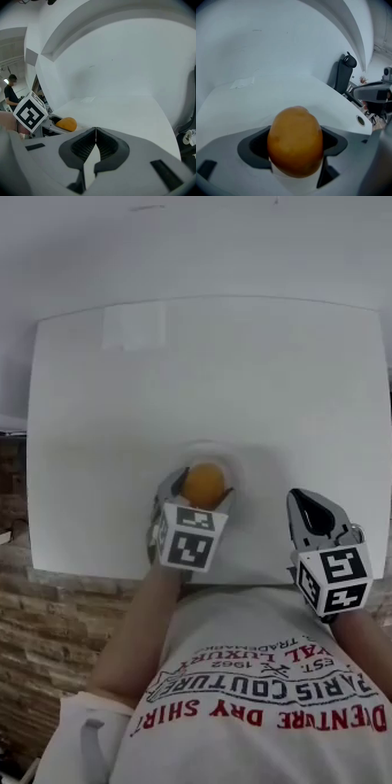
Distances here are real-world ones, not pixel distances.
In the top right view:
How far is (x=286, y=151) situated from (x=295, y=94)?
224 mm

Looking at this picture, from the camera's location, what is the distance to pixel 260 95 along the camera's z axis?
0.726ft

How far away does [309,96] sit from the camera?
26.5 centimetres

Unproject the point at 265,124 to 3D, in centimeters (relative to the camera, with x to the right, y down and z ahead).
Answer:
(-8.0, 7.2, 14.3)

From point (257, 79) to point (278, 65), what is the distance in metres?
0.17

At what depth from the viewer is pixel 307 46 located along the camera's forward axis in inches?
13.46

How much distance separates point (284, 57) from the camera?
1.115ft

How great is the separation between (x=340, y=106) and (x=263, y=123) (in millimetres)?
324

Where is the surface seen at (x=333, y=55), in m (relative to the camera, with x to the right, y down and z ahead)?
(0.440, -0.482, 0.487)

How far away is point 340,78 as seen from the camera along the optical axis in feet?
2.07

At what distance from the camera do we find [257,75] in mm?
338

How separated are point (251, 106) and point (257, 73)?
262mm

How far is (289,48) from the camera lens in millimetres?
315

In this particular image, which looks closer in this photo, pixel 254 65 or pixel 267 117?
pixel 267 117

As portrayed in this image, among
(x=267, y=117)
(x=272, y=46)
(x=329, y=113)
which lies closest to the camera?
(x=267, y=117)

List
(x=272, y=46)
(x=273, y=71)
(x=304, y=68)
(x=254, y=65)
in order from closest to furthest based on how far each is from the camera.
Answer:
(x=272, y=46), (x=254, y=65), (x=273, y=71), (x=304, y=68)

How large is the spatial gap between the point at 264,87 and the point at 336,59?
2.810 ft

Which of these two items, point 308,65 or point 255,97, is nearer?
point 255,97

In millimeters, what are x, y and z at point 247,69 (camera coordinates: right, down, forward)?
(-286, -178, 282)

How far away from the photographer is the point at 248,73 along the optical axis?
30.2cm

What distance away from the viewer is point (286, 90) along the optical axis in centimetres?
26.7

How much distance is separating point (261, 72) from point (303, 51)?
33.8 centimetres

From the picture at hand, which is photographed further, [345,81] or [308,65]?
[345,81]
